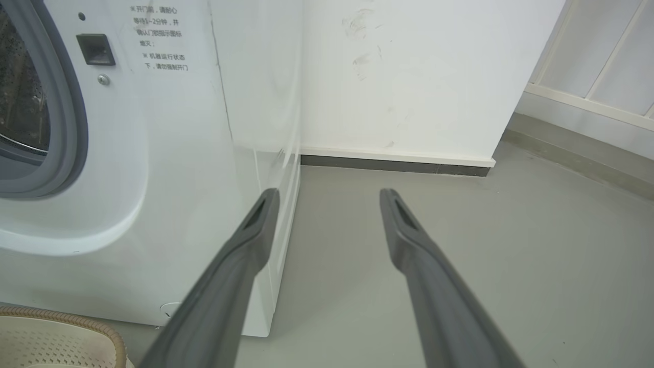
Question: What's the camera's distance to point (365,31)? Report lengths in centimeters.
Answer: 69.2

Question: How far from the camera would you say point (217,272) is? Report lengths in centimeters.
Answer: 7.3

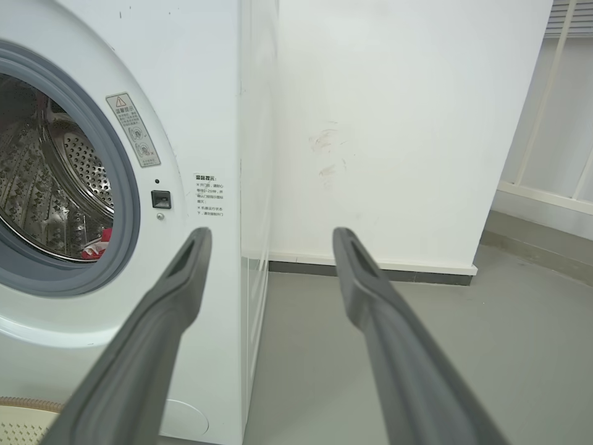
Question: What's the camera's distance to point (432,369)? Report lengths in centimeters.
Answer: 6.7

Question: How far from the camera would you say point (361,280) is? Report lengths in centimeters.
Answer: 9.0

